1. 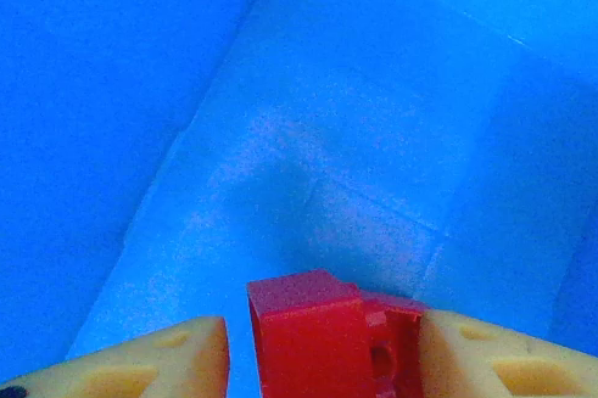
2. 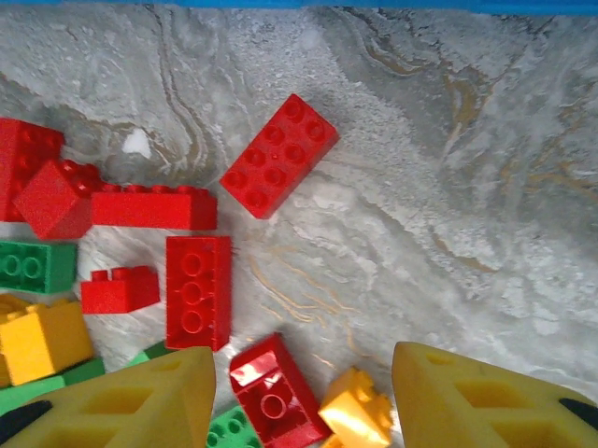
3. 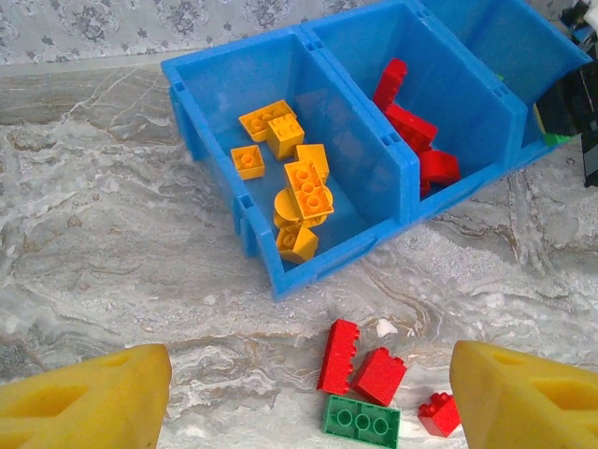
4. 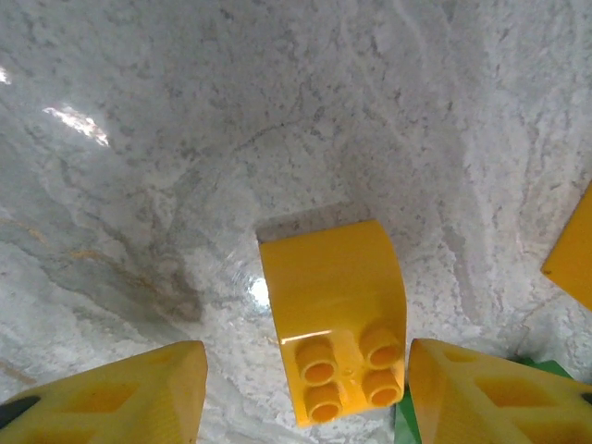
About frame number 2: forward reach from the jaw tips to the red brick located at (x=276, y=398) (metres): 0.07
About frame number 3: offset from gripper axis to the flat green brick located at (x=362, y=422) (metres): right by 0.05, down by 0.22
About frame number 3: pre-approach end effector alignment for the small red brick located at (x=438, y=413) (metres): right by 0.11, down by 0.21
